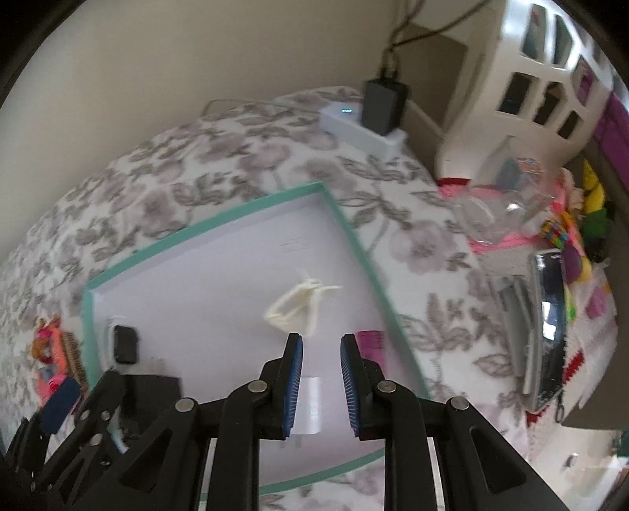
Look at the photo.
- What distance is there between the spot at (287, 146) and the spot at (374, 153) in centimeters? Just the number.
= 11.3
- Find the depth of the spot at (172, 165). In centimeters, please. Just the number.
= 28.1
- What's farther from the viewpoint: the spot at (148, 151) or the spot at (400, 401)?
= spot at (148, 151)
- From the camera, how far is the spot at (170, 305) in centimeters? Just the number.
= 20.4
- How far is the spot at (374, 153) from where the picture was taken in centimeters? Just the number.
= 27.4
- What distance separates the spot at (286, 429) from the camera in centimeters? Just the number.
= 6.5
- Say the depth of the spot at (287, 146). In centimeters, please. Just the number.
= 28.4
